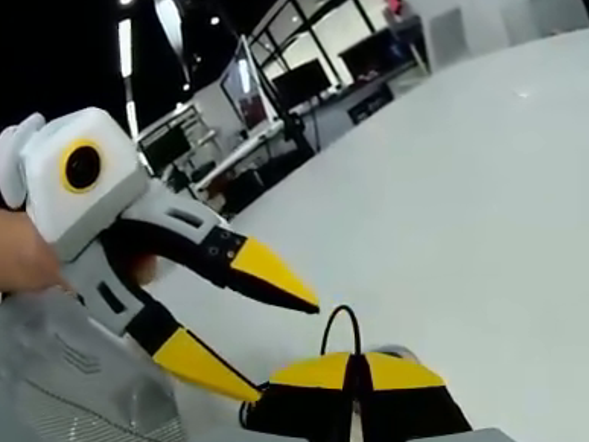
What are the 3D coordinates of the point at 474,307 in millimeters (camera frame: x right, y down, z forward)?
(99, 52, 159)

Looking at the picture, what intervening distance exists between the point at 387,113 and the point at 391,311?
2.242ft

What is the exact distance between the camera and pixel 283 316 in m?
0.267

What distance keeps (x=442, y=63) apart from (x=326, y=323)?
167.8 cm

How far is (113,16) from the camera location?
7.144 ft

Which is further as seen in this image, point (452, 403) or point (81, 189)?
point (81, 189)

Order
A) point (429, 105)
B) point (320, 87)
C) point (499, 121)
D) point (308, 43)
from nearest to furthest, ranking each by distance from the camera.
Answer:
1. point (499, 121)
2. point (429, 105)
3. point (320, 87)
4. point (308, 43)

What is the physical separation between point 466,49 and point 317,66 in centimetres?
146.4

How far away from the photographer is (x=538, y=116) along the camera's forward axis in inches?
11.46

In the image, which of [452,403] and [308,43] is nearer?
[452,403]

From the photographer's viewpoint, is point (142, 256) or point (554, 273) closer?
point (554, 273)

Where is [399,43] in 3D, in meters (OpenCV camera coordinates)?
(0.775, -1.383, 2.135)

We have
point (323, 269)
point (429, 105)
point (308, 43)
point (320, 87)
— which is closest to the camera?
point (323, 269)

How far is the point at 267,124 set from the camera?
775mm

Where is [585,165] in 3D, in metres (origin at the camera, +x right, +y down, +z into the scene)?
(0.231, -0.040, 0.178)

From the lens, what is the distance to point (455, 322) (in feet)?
0.522

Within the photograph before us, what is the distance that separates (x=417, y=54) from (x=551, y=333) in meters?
2.498

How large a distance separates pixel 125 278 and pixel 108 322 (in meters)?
0.027

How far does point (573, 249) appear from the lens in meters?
0.137

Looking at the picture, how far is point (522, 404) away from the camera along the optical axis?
3.76 inches

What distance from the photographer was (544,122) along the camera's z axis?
27.1 cm

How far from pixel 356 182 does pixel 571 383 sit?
386mm

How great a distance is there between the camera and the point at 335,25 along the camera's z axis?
3.349m
